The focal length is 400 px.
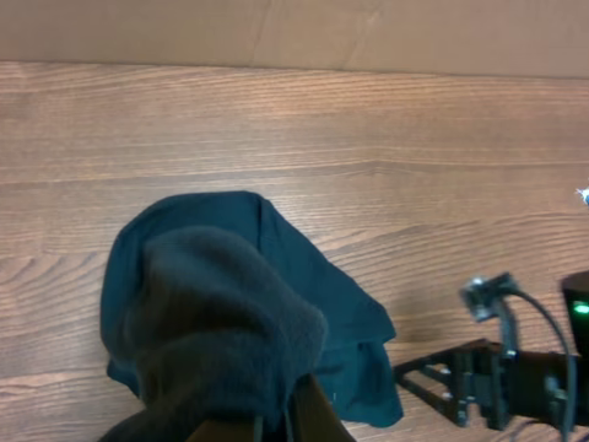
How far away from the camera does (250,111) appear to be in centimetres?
55.9

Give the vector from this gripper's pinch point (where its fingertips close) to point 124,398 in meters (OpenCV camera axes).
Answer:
(-0.176, 0.155, 0.318)

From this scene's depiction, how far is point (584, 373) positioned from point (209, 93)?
20.15 inches

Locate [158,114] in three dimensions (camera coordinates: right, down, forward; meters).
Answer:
(-0.179, -0.140, 0.518)

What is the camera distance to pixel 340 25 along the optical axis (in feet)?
1.76

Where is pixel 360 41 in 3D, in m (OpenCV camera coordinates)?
(0.093, -0.257, 0.573)

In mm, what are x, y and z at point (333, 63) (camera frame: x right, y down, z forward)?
(58, -240, 609)

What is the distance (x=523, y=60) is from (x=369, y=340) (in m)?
0.56

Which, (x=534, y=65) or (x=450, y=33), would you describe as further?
(x=534, y=65)

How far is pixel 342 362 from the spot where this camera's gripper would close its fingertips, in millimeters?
402

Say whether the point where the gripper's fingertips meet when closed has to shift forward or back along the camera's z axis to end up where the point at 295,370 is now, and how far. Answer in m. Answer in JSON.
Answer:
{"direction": "back", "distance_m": 0.019}

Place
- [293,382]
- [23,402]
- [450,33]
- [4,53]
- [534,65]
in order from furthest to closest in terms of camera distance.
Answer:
[534,65]
[450,33]
[4,53]
[23,402]
[293,382]

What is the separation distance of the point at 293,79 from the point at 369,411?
461mm

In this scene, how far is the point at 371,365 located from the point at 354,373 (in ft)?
0.08

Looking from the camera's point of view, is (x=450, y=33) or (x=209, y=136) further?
(x=450, y=33)

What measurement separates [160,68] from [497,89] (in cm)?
56.9

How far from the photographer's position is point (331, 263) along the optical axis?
52.7 cm

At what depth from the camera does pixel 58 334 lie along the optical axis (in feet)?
1.35

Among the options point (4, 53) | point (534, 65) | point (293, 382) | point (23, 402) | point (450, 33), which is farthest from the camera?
point (534, 65)

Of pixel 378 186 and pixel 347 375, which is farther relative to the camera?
pixel 378 186

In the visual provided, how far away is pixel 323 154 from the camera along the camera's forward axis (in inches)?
22.53

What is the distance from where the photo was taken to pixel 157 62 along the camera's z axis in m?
0.54

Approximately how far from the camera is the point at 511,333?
38.9cm

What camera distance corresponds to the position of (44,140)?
0.47 m

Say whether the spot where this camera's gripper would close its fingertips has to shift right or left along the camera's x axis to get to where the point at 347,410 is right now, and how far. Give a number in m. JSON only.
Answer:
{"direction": "right", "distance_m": 0.066}

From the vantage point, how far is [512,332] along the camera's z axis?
1.279 ft

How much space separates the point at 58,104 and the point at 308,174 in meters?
0.33
